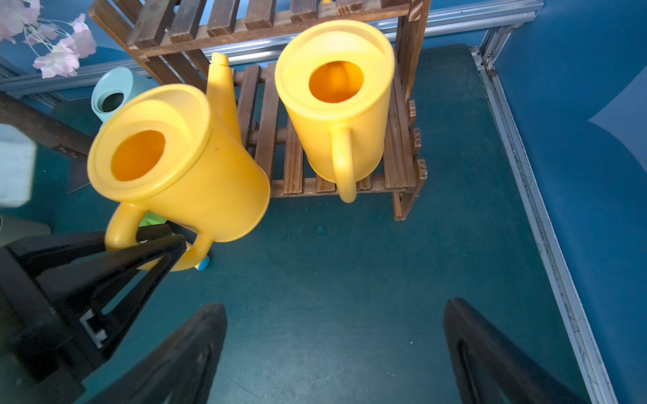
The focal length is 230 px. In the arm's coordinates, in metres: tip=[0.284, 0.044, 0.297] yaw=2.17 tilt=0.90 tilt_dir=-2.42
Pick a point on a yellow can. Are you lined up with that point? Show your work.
Yellow can: at (182, 164)
Spot straight below the gripper: (356, 311)
Error right in the picture ≈ -0.100 m
Error up in the picture ≈ 0.085 m
Picture right, in the arm's axes = (cos(yaw), sin(yaw)) = (cos(2.17), sin(2.17)) = (-0.564, 0.826)
Picture up, in the arm's axes = (-sin(yaw), cos(yaw)) = (-0.826, -0.564)
Move = error right * picture right + error up * picture up = -0.100 * (-0.564, 0.826) + 0.085 * (-0.826, -0.564) = (-0.014, -0.131) m
Goal = tip + move = (0.284, 0.044) + (-0.014, -0.131) = (0.270, -0.087) m
Length of the move = sqrt((-0.014)^2 + (-0.131)^2) = 0.132 m
Lined up (within 0.02 m)? 0.132 >= 0.02, so no
